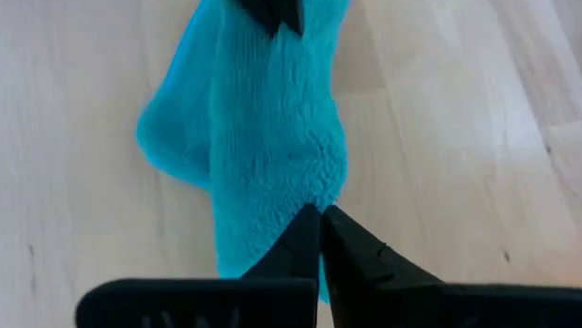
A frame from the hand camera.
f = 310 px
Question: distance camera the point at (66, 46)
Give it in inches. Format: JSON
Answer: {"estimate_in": 6.8}

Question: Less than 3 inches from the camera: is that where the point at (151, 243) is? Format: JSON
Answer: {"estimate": false}

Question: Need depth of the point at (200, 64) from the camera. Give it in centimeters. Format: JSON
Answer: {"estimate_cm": 16.4}

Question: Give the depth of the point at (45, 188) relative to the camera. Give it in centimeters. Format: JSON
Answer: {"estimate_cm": 15.5}

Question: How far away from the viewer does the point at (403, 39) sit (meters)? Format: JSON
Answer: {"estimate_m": 0.198}

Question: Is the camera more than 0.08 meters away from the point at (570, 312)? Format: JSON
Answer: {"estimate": false}

